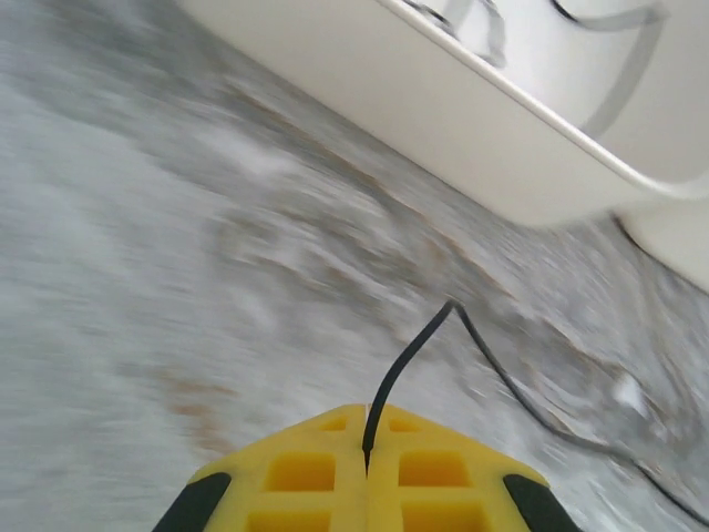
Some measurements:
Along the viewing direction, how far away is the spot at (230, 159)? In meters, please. The depth is 0.176 m.
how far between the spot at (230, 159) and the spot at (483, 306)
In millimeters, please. It's about 131 mm.
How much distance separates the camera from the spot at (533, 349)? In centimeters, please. 21.2 cm.
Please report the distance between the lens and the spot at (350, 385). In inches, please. Looks like 6.8 in.
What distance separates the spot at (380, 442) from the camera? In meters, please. It's roughly 0.073 m from the lens.
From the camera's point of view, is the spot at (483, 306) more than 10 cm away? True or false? True
